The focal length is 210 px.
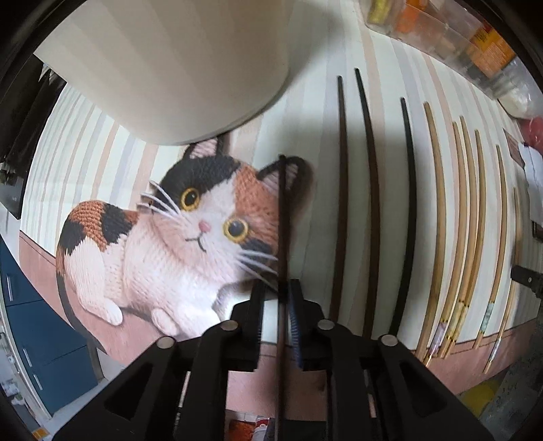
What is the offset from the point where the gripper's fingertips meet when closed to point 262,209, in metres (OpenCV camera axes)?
(-0.006, -0.048, 0.001)

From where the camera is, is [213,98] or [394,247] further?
[394,247]

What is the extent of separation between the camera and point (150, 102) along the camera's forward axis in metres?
0.09

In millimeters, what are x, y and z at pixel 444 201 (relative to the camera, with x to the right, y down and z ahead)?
(142, -24, 128)

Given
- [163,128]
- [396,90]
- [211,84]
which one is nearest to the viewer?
[211,84]

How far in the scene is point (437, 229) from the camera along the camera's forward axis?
0.412 feet

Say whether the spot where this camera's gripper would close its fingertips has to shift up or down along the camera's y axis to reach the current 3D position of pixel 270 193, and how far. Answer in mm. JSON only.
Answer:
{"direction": "up", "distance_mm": 59}

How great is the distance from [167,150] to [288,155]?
9.4 cm

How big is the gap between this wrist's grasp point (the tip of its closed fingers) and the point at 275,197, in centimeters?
5.6

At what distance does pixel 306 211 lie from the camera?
0.430ft

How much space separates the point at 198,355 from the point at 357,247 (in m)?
0.11

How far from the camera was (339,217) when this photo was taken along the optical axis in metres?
0.13

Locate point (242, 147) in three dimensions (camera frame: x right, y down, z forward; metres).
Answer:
(-0.022, -0.059, 0.137)

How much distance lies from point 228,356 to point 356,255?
3.89 inches

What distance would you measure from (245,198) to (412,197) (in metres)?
0.12

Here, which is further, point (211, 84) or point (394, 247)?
point (394, 247)

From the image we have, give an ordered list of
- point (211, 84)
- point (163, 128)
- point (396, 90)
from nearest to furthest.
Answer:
1. point (211, 84)
2. point (163, 128)
3. point (396, 90)

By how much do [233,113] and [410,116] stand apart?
6.02 inches

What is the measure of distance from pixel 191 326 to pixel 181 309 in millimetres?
14

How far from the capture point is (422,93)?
140 millimetres

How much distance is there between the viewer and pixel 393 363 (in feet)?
0.16

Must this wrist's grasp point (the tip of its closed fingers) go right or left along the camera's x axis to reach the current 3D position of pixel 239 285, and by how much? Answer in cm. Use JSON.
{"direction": "left", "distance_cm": 2.1}

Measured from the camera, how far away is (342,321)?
122 millimetres

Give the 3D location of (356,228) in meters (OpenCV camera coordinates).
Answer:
(0.055, -0.001, 0.129)

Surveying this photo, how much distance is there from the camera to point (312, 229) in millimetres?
130

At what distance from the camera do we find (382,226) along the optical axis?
0.13m

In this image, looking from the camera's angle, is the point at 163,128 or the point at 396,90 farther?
the point at 396,90
